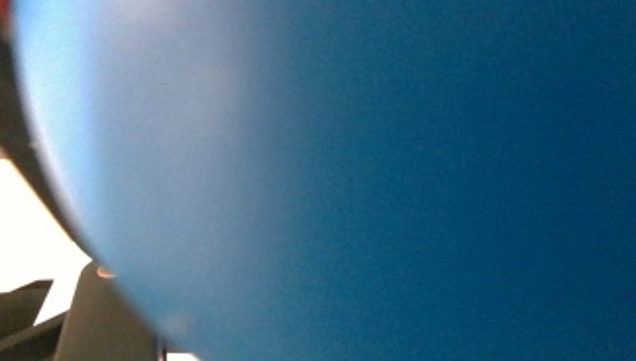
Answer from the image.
How far does the camera sit from pixel column 371, row 301 (cm)? 5.3 cm
depth of pixel column 568, row 144
Report lengths in cm. 4.2 cm
Does pixel column 381, row 91 lie beyond 11 cm of the camera? Return a boolean. false
